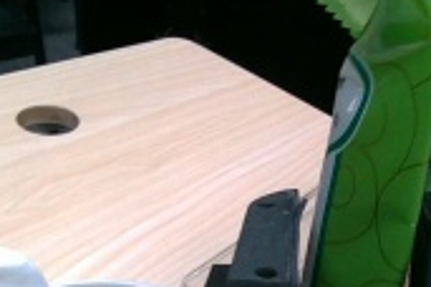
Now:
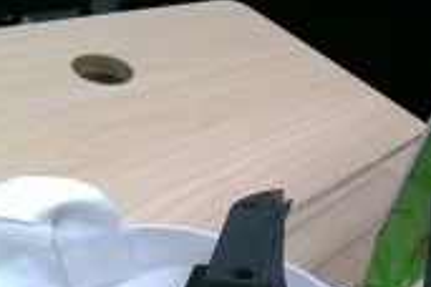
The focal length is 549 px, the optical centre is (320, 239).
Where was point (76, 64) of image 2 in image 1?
[21, 117]
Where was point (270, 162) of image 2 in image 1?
[221, 195]
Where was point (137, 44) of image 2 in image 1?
[82, 91]
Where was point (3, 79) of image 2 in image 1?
out of view
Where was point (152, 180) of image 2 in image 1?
[102, 226]
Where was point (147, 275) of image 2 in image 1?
out of view
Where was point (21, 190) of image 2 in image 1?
out of view
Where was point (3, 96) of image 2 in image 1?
out of view
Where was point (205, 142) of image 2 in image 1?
[154, 182]
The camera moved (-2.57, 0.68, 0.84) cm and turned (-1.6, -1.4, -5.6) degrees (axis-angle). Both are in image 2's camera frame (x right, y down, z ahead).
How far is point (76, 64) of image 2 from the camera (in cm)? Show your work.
In image 1: (21, 117)
Lens distortion: small
Without the rotation = (21, 117) rotated by (1.6, 1.4, 5.6) degrees = (50, 75)
Parallax in x = 50 - 76 = -26 px
Pixels from centre = 50 - 320 = -270 px
Depth = (focal length · move right - pixels from centre · move ahead) / parallax = (549 · (-2.57) - (-270) · 0.84) / (-26) = (-1410.93 - (-226.8)) / (-26) = -1184.13 / (-26) = 45.5 cm
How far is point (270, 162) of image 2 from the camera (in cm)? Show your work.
In image 1: (221, 195)
Lens distortion: small
Without the rotation = (221, 195) rotated by (1.6, 1.4, 5.6) degrees = (240, 171)
Parallax in x = 240 - 270 = -30 px
Pixels from centre = 240 - 320 = -80 px
Depth = (focal length · move right - pixels from centre · move ahead) / parallax = (549 · (-2.57) - (-80) · 0.84) / (-30) = (-1410.93 - (-67.2)) / (-30) = -1343.73 / (-30) = 44.8 cm
